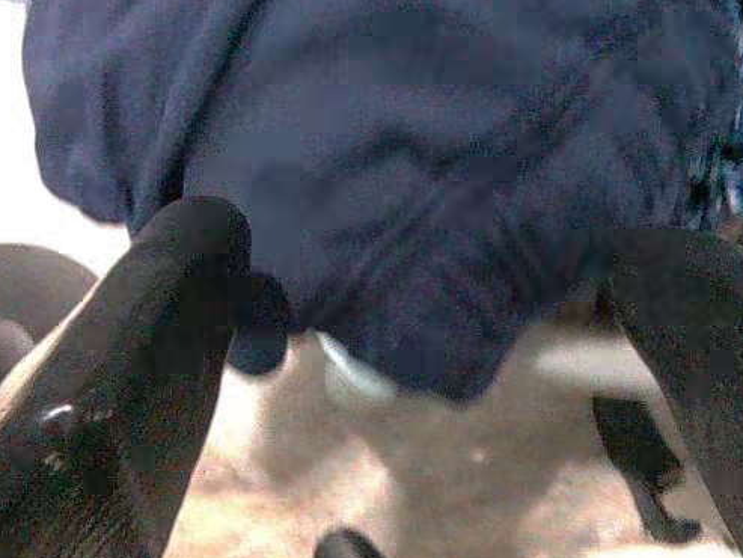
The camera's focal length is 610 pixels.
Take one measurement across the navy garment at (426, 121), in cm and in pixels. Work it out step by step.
True span ≈ 22.6 cm
Opposite edges: (35, 121), (731, 121)
Span in the image = 731 - 35 = 696 px
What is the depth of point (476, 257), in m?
0.147
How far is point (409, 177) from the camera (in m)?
0.145
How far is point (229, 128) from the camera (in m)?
0.156
